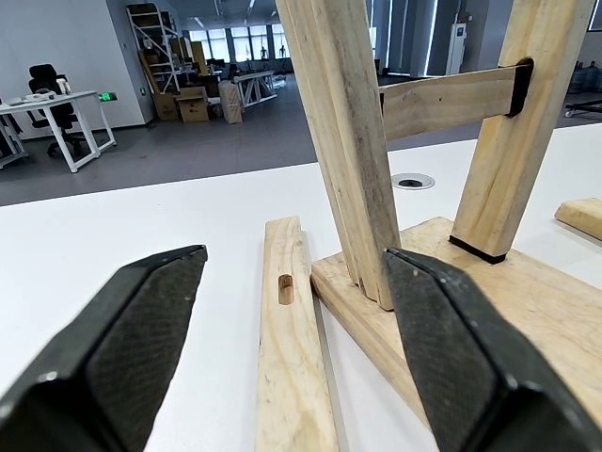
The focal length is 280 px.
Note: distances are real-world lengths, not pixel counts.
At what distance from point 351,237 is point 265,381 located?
8.9cm

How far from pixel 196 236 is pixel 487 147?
0.893ft

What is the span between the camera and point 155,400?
0.068 metres

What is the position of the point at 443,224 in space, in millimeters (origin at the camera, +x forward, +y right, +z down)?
(248, 124, -14)

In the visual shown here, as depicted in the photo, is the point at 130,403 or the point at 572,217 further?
the point at 572,217

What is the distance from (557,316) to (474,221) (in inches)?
3.01

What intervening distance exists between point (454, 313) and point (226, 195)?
37.6 centimetres

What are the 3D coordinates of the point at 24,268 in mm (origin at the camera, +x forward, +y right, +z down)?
(283, -276, 28)

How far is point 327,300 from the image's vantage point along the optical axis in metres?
0.201

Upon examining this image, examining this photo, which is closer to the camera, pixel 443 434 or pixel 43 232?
pixel 443 434

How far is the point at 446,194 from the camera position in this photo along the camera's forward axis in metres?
0.351

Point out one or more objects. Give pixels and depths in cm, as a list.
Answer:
- loose leg (293, 359): 15.2 cm

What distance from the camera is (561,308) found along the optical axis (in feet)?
0.531

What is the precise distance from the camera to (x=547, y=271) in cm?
18.9

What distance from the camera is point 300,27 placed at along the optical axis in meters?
0.121

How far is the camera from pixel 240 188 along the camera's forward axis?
1.367 feet

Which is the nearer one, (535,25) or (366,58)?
(366,58)

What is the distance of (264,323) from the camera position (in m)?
0.175
